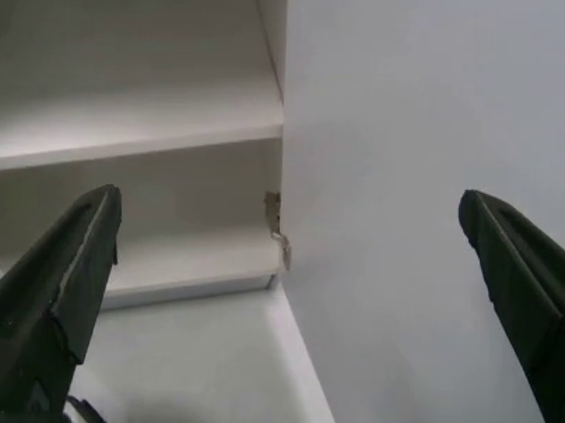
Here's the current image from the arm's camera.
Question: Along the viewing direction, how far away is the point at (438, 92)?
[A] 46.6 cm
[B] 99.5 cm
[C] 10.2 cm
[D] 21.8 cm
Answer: D

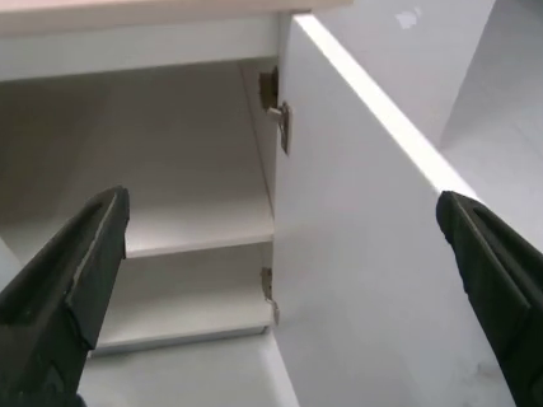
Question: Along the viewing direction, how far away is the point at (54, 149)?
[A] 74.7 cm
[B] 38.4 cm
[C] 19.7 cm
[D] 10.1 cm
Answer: A

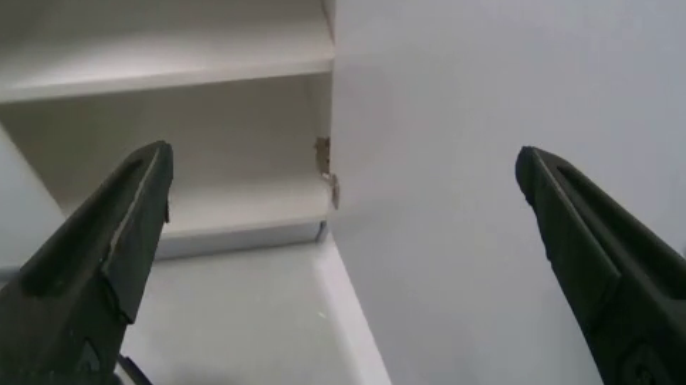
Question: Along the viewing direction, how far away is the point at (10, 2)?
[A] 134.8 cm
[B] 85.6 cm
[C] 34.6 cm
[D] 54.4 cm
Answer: D

